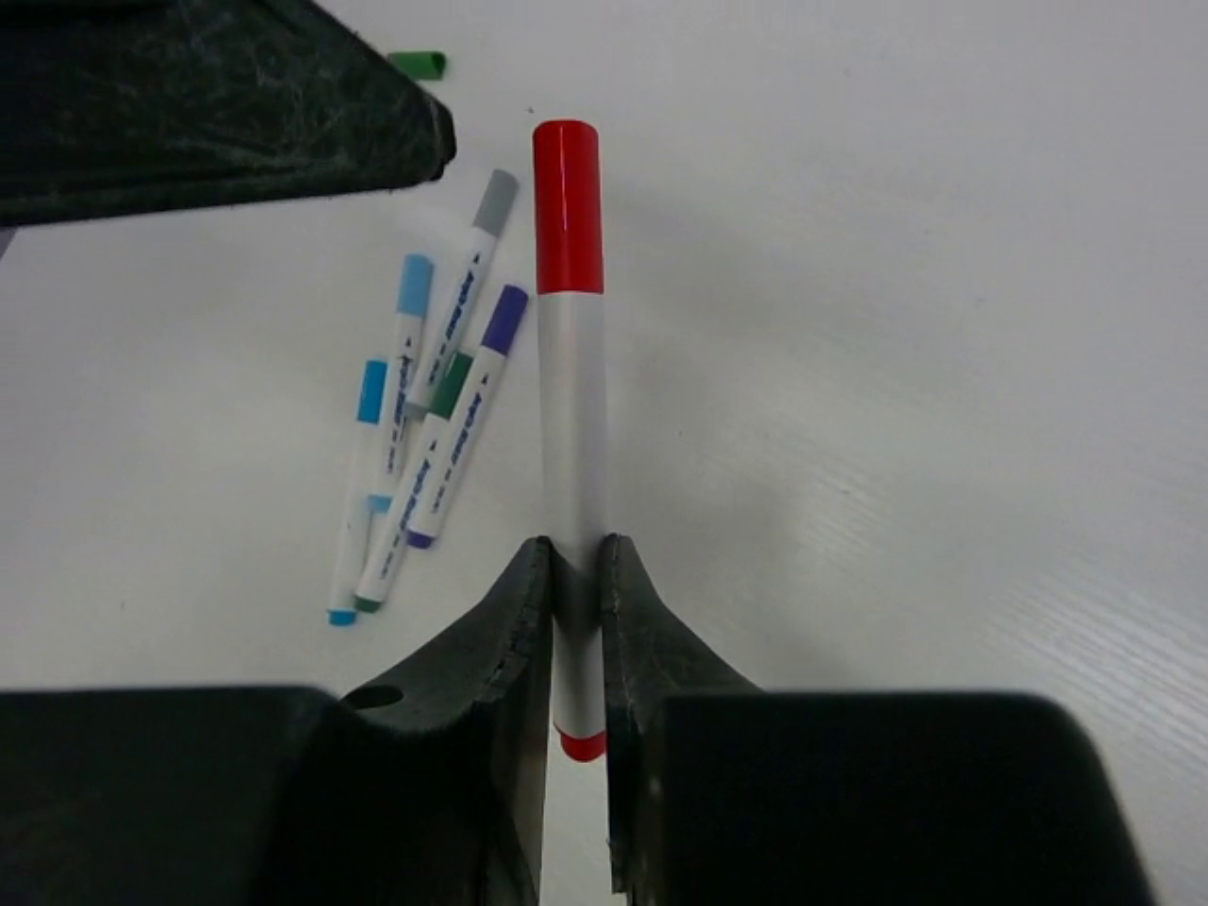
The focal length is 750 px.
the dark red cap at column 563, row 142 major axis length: 30 millimeters
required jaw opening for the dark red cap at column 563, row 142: 11 millimeters
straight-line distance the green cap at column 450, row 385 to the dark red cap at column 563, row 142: 204 millimeters
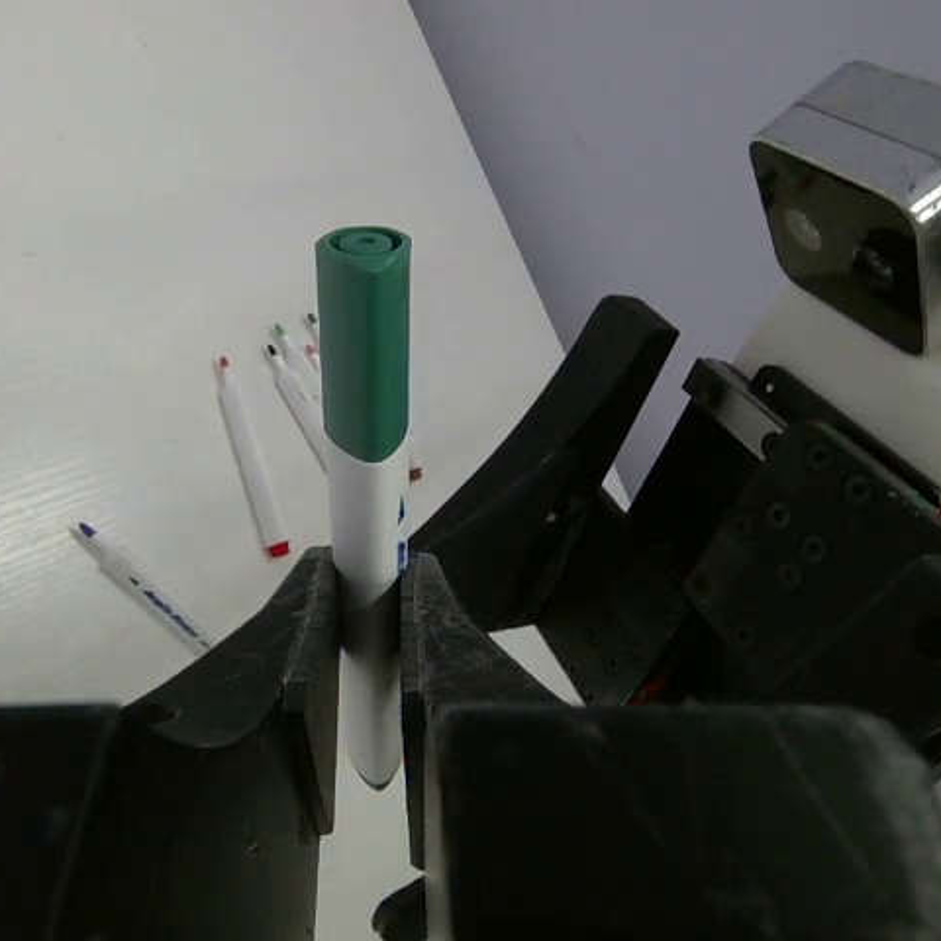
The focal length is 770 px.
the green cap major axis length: 33 millimeters
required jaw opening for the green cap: 12 millimeters
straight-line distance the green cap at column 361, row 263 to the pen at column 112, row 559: 277 millimeters
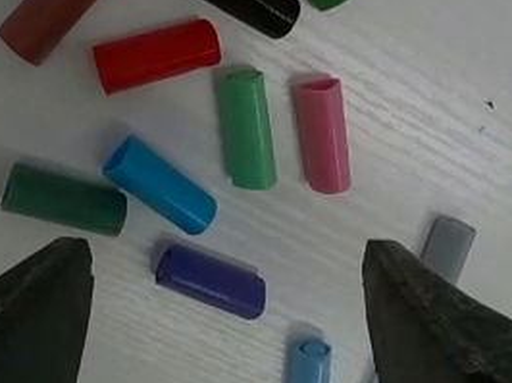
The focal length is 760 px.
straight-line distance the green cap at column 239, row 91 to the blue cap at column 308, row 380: 92 millimeters
